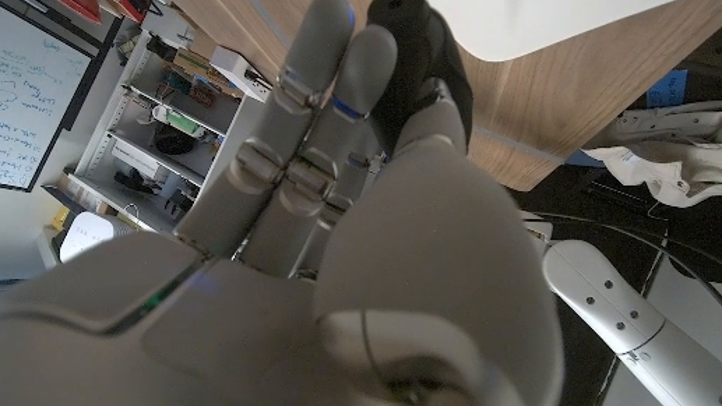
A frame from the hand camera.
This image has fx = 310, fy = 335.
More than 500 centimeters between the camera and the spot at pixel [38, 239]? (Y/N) N.
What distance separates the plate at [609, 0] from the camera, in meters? I'd estimate 0.187 meters.
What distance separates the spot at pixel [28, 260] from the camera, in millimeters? The camera is 1983 millimeters from the spot at pixel [28, 260].
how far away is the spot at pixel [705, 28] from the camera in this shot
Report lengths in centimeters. It's about 19.1 centimeters away.
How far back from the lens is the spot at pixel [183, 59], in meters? Somewhere near 1.763 meters.
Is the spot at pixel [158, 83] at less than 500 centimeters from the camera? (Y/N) Y.
